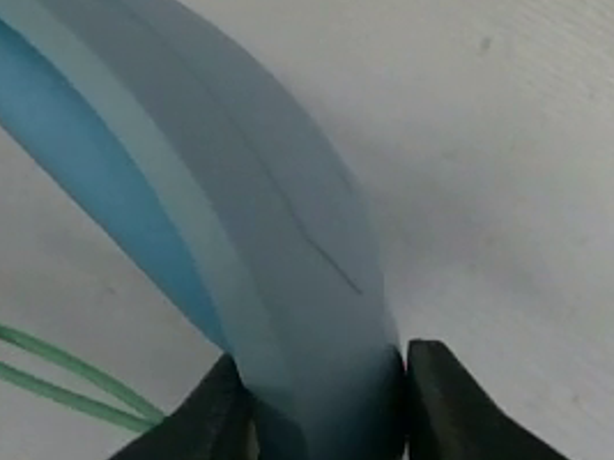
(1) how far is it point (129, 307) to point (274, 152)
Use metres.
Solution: 0.234 metres
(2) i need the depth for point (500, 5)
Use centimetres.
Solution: 30.1 centimetres
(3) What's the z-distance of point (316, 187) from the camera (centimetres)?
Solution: 13.3 centimetres
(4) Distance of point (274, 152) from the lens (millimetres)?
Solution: 127 millimetres
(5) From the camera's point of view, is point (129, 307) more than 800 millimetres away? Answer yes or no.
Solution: no
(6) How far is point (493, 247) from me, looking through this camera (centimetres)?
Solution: 31.7 centimetres
